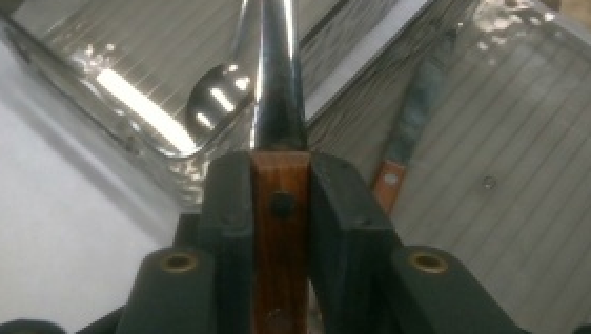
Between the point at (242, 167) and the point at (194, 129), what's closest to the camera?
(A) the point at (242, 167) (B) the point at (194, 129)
A
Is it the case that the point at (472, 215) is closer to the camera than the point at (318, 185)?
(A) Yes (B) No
B
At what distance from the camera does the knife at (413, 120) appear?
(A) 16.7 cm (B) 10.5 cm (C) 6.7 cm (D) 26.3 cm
D
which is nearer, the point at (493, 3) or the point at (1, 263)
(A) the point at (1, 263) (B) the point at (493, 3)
A
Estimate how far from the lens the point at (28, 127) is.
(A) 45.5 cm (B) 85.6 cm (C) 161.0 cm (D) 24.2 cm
D
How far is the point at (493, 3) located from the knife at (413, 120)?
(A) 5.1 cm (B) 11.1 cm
B
